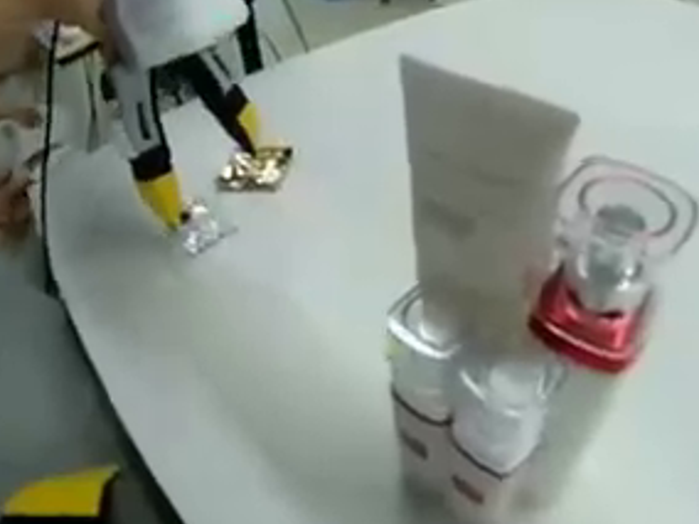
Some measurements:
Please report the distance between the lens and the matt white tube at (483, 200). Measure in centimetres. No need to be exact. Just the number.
15
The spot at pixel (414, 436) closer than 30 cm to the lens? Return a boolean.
True
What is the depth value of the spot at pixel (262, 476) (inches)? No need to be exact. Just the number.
10
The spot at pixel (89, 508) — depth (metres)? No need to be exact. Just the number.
0.09
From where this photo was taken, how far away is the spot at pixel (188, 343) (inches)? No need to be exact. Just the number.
13
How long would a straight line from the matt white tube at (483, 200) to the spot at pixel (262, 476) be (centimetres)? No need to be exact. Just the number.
19
